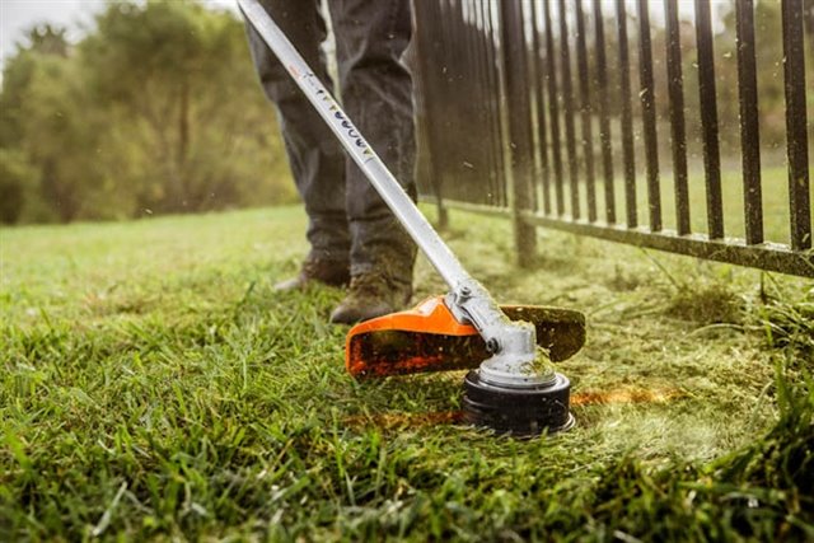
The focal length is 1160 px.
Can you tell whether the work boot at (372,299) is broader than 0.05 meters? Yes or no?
yes
